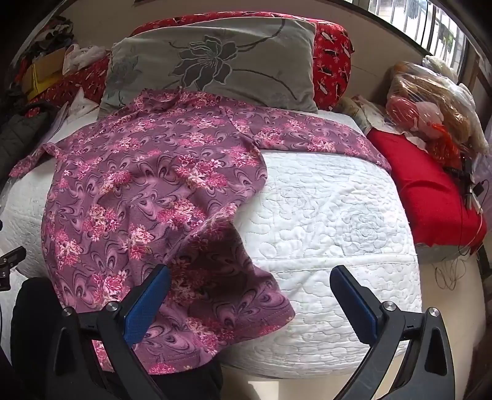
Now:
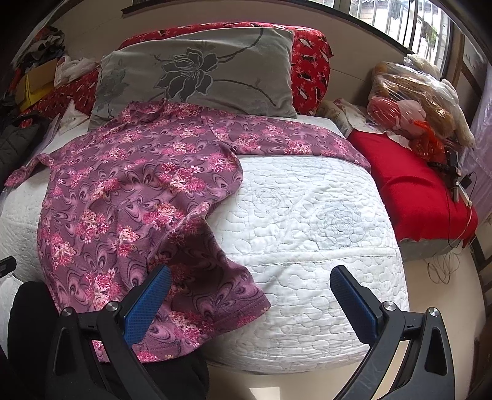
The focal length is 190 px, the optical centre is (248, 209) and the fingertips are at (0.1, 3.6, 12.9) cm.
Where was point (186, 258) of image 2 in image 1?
[207, 263]
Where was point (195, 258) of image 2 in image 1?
[217, 263]
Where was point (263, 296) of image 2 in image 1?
[289, 305]
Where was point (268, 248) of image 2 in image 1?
[295, 252]
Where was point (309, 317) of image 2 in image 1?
[331, 324]
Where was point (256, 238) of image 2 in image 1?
[282, 241]
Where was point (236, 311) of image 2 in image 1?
[260, 320]
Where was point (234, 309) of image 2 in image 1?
[258, 318]
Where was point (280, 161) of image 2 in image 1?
[304, 158]
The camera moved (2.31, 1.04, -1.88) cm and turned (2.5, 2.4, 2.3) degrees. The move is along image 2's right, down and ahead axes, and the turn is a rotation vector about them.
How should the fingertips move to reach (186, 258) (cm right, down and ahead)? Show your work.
Match in image 1: (207, 263)
Lens distortion: small
Corrected for the turn = (207, 263) rotated by (-2.5, -2.4, -2.3) degrees = (200, 274)
Parallax in y = 274 - 258 = 16 px
Pixels from centre = 274 - 209 = 65 px
Depth = (focal length * move down - pixels from centre * move ahead) / parallax = (190 * 1.04 - 65 * (-1.88)) / 16 = (197.6 - (-122.2)) / 16 = 319.8 / 16 = 20.0 cm
Right of the camera ~ -7.0 cm
Down from the camera ~ 5.4 cm
From the fingertips = (right, down, depth) - fingertips = (-7.0, 5.4, 20.0) - (0.1, 3.6, 12.9) = (-7.1, 1.8, 7.1) cm
Between the fingers? no
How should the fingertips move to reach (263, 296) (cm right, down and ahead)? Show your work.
Match in image 1: (289, 305)
Lens distortion: too large to triangulate
Depth ~ 19.6 cm
Right of the camera ~ 1.6 cm
Down from the camera ~ 9.7 cm
From the fingertips = (right, down, depth) - fingertips = (1.6, 9.7, 19.6) - (0.1, 3.6, 12.9) = (1.5, 6.1, 6.7) cm
Between the fingers? no
